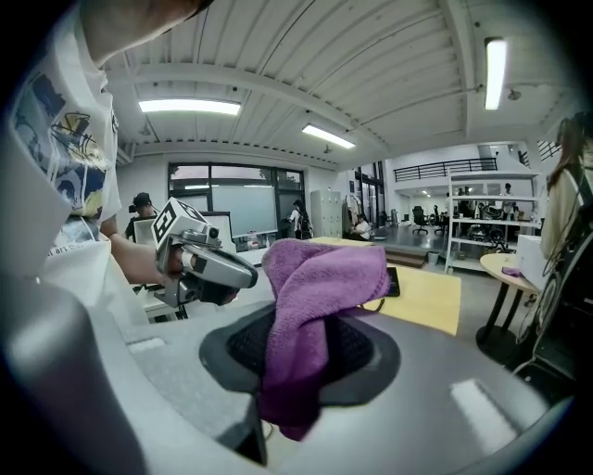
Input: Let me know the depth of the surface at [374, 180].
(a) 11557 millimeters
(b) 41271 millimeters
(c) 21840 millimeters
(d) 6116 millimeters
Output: d
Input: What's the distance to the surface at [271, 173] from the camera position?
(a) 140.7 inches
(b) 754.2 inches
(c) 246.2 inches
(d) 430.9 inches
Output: a
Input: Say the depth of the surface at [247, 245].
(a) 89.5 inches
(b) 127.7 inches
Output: b
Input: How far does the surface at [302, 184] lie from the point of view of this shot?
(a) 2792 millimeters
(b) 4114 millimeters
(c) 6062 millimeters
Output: b
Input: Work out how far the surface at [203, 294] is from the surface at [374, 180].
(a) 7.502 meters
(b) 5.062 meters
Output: a
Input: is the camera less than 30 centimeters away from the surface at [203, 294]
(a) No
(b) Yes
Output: b
